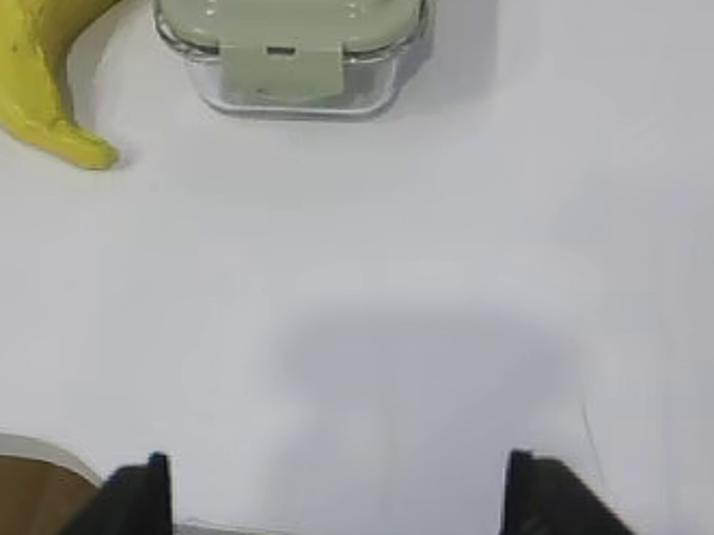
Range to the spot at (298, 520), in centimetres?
33.8 cm
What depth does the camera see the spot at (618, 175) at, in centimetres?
42.4 cm
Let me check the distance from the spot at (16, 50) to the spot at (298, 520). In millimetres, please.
226 mm
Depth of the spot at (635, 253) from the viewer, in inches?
15.8 in
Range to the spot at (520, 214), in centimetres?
41.4 cm
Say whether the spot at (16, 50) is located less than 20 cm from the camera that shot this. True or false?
false
